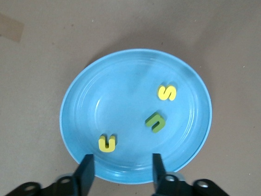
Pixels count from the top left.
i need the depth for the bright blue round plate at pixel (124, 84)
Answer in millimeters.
It's 233 millimeters away.

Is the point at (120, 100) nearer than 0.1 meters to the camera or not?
no

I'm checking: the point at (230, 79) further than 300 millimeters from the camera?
no

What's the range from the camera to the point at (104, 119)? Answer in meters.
Roughly 0.250 meters.

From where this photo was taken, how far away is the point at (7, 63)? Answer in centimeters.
About 22.0 centimeters from the camera.

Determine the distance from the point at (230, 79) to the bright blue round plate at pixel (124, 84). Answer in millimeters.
148 millimeters

